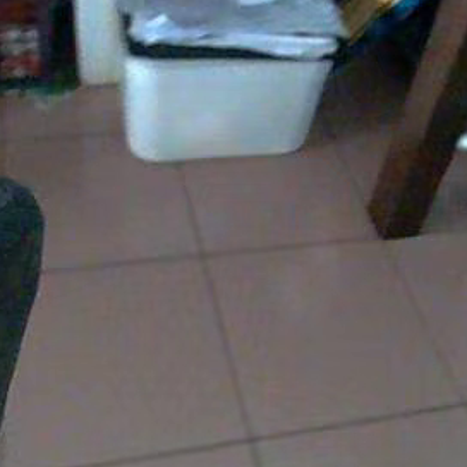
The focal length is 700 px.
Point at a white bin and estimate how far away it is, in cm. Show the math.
Location: (191, 109)
Edge pixels: (125, 106), (315, 111)
Size in pixels = √((315 - 125)² + (111 - 106)²) = 190 px
Real size ≈ 28.0 cm
Distance from the camera = focal length × real size / size in pixels = 700 × 28.0 / 190 = 103.2 cm
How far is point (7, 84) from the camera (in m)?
1.13
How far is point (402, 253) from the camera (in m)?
0.98
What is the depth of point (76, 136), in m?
1.07
